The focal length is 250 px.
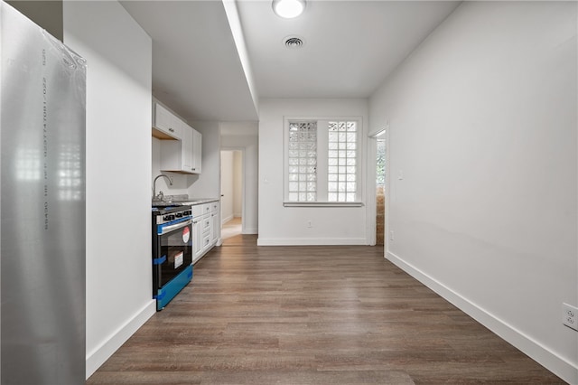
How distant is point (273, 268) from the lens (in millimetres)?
3127

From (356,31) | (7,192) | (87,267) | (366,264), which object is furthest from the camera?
(366,264)

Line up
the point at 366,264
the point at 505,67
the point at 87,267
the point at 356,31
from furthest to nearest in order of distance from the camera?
the point at 366,264
the point at 356,31
the point at 505,67
the point at 87,267

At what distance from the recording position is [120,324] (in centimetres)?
161

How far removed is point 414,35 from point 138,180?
2924mm

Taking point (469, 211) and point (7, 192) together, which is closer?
point (7, 192)

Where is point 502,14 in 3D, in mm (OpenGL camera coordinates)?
(1471, 1223, -1719)

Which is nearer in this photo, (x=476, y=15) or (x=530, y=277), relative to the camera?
(x=530, y=277)

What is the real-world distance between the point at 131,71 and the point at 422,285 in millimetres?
3207

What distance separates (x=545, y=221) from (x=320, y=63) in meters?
2.70

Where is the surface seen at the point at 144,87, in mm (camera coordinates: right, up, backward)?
(-1101, 799, -1895)

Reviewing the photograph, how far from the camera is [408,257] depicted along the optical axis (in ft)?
9.89

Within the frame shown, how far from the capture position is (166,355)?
1515 millimetres

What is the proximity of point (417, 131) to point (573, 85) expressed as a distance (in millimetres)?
1468

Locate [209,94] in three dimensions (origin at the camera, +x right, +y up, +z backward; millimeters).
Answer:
(-1014, 1257, -3201)

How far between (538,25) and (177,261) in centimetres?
314

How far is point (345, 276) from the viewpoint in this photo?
9.42 feet

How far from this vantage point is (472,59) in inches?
78.2

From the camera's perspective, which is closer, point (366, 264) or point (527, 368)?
point (527, 368)

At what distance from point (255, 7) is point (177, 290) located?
2.62 meters

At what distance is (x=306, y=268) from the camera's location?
3.14m

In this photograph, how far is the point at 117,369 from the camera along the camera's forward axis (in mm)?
1400

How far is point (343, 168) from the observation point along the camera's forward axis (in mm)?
4504
